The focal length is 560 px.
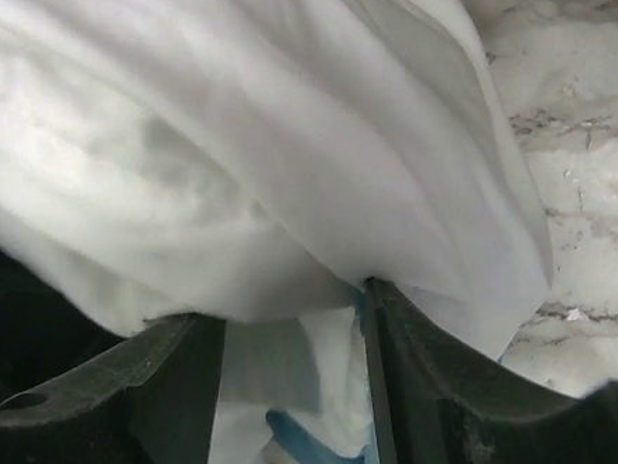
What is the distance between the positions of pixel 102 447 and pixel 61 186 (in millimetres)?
62

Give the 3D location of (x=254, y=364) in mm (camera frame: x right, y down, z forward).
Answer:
(-17, 42, 175)

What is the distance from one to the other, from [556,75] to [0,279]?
247mm

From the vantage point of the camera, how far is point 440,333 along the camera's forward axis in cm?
10.2

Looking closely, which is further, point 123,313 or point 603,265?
point 603,265

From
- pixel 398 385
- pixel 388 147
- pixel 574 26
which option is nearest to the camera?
pixel 398 385

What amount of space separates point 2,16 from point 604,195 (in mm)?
253

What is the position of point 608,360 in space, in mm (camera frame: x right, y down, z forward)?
(146, 63, 266)

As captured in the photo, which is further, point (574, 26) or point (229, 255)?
point (574, 26)

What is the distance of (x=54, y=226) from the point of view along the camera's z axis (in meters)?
0.12

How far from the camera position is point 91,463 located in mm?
66

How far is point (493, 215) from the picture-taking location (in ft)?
0.55

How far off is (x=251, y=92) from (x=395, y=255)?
0.185 feet

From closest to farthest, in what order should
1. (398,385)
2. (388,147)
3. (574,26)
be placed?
1. (398,385)
2. (388,147)
3. (574,26)

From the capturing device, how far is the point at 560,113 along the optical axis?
26.2 cm

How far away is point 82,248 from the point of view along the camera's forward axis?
0.12 meters

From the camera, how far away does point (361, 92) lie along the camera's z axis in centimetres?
14.3

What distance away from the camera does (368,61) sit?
0.14 metres

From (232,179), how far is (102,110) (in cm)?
3.0

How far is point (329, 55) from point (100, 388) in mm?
97

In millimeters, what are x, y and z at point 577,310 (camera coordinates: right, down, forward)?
(132, 39, 269)

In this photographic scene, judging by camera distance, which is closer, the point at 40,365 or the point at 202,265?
the point at 202,265

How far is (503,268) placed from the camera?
179 mm
